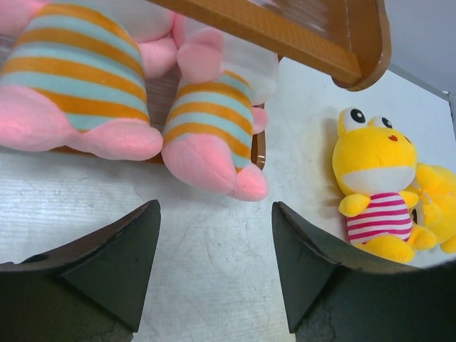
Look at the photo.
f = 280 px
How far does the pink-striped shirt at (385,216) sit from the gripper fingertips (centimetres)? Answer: Distance is 27.6 cm.
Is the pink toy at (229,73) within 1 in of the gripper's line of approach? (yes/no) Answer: yes
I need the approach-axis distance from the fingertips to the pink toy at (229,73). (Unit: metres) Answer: I'd say 0.111 m.
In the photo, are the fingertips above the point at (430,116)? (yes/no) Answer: No.
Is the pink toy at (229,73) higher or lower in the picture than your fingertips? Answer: The pink toy at (229,73) is higher in the picture.
